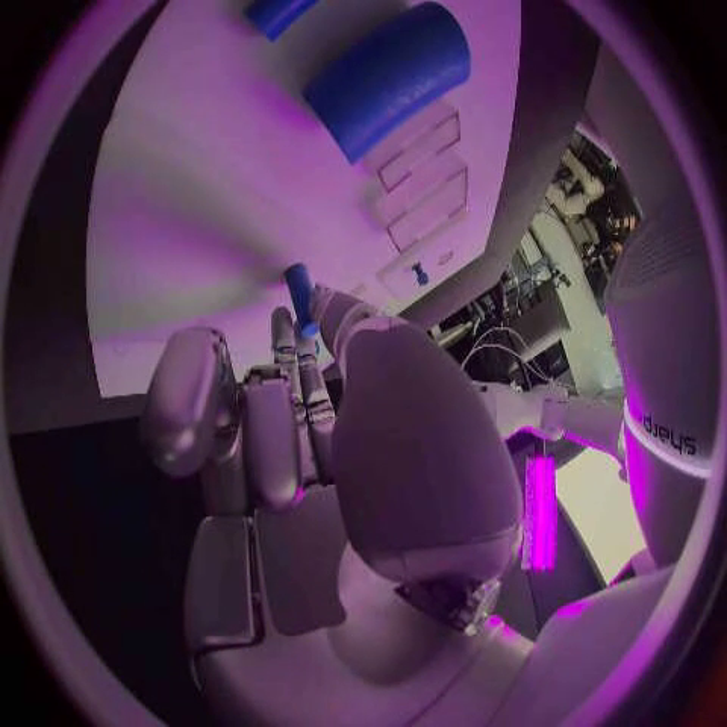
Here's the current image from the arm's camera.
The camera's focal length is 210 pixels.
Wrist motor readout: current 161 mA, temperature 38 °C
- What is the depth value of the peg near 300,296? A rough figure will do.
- 123 millimeters
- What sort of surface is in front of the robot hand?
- A pale, flat surface under purplish light
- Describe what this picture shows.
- A jointed robot hand, seen through a round wide-angle view, reaches toward a small blue cylinder on a pale surface lit in purple, with larger blue curved objects farther off.
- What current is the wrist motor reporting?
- The wrist motor is reporting a current of 161 mA.
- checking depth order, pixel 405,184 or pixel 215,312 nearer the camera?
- pixel 405,184
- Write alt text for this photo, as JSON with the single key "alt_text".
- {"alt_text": "Fisheye view of a robot hand with its fingers near a small blue cylinder on a pale surface tinted purple"}
